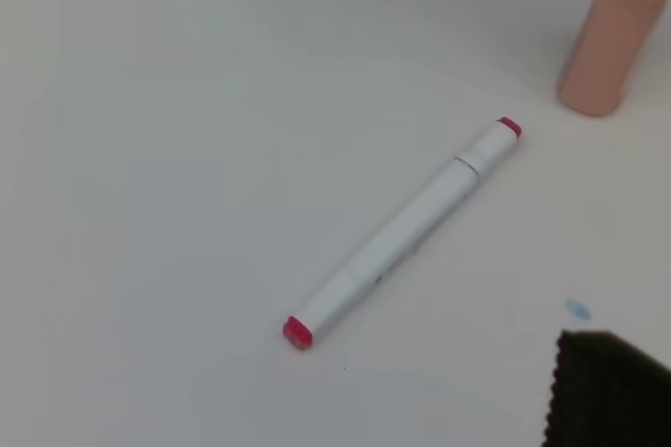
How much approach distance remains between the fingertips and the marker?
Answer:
235 mm.
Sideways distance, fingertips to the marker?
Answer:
70 mm to the right.
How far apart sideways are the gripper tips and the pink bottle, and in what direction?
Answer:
157 mm to the right.
